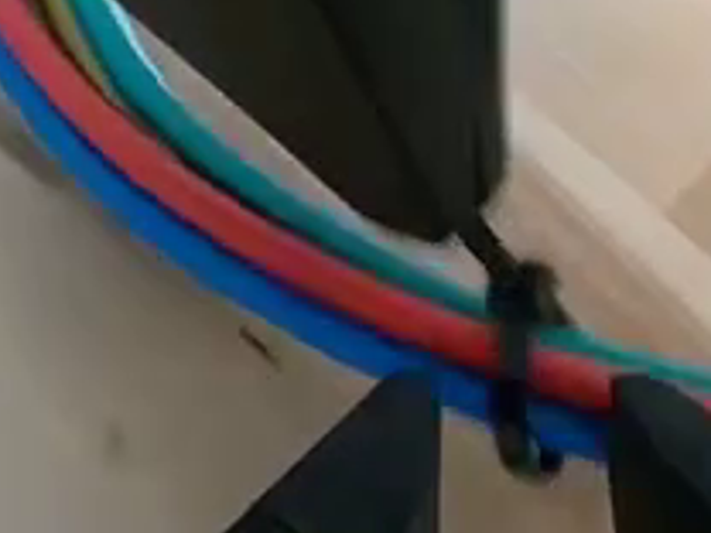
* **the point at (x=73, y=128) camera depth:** 13 cm
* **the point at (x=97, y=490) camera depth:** 12 cm
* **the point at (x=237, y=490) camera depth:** 12 cm
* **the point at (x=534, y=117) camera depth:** 16 cm
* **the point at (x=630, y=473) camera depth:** 10 cm
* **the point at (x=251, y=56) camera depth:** 8 cm
